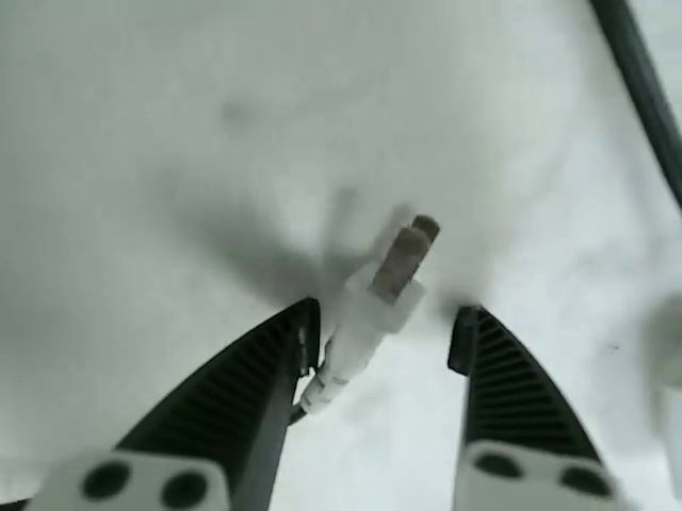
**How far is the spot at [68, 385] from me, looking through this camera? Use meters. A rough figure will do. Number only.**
0.15

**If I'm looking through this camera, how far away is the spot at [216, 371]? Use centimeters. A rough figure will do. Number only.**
10

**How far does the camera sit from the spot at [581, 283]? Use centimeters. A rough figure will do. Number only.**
13

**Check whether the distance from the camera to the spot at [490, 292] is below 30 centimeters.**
yes

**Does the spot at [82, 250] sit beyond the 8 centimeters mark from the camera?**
yes

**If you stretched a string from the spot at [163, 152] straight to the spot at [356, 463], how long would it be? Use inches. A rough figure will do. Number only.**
5

